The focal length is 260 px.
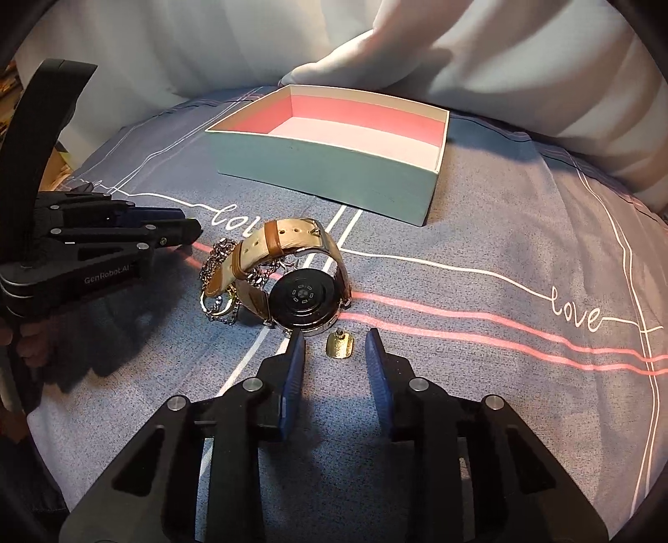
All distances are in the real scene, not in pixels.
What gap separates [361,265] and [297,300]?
45 millimetres

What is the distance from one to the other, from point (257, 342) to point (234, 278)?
41 millimetres

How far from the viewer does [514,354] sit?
107mm

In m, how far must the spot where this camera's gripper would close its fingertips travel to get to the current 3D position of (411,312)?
0.04

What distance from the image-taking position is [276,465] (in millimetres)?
81

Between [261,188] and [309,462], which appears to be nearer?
[309,462]

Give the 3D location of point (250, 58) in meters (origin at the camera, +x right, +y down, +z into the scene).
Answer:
(-0.165, -0.420, 0.363)

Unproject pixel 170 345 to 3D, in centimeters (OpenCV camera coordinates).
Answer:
(-8.9, 4.1, 11.6)

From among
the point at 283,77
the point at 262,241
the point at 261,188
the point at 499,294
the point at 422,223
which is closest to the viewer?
the point at 262,241

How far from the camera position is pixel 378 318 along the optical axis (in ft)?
0.42

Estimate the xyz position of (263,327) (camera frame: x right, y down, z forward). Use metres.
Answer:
(-0.037, 0.030, 0.131)

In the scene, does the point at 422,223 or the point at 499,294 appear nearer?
the point at 499,294

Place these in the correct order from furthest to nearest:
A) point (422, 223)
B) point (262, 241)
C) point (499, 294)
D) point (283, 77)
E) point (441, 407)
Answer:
point (283, 77) → point (422, 223) → point (499, 294) → point (262, 241) → point (441, 407)

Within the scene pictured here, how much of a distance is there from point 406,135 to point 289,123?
14.4cm

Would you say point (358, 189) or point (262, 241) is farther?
point (358, 189)

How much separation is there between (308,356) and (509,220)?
0.598 feet

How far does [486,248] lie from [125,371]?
23.8 cm

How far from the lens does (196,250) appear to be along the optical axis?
0.16 meters

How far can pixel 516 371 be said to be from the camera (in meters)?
0.10

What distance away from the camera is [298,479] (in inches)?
3.05

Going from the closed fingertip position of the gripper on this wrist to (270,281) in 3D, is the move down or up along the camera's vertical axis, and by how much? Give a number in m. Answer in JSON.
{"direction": "up", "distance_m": 0.030}

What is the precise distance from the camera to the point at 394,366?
0.09 metres

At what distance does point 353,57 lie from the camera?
230mm

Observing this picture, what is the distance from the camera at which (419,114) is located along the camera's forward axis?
231 mm

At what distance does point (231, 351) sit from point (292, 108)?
0.30 m

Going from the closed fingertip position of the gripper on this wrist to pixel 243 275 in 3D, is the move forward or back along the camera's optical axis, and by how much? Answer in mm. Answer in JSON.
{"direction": "back", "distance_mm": 29}

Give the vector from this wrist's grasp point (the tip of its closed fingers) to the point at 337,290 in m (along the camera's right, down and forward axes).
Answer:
(0.001, -0.026, 0.008)
